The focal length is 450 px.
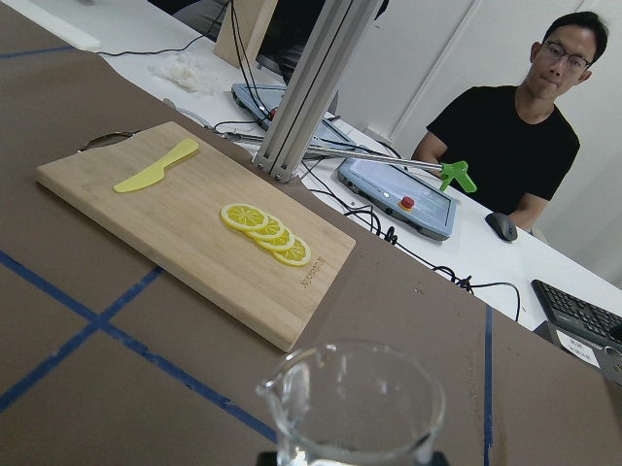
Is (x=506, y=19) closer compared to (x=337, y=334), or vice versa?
(x=337, y=334)

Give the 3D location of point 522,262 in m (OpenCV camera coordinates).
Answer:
(0.541, 0.080, 1.157)

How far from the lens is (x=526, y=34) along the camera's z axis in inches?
85.28

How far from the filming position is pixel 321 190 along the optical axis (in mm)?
969

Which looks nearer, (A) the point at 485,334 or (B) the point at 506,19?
(A) the point at 485,334

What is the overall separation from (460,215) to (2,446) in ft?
3.640

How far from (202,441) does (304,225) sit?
32.4 centimetres

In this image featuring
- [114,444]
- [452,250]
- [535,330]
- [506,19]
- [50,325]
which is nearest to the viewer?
[114,444]

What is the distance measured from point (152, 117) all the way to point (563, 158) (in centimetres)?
137.9

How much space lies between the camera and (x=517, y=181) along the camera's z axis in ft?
5.153

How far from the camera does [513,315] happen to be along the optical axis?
3.058 ft

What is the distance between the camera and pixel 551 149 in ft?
4.992

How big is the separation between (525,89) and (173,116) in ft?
4.131

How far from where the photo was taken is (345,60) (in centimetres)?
59.2

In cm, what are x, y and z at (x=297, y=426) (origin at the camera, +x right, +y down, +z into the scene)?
(-0.9, 12.5, 28.8)

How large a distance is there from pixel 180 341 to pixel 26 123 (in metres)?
0.353

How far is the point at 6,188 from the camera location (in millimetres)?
460

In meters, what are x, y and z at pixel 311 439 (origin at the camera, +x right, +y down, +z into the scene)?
(0.000, 0.124, 0.267)

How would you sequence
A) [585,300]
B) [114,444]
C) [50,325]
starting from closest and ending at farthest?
[114,444]
[50,325]
[585,300]

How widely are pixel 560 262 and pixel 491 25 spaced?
4.718ft

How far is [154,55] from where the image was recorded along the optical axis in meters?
1.112

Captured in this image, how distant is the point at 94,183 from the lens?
0.498 metres
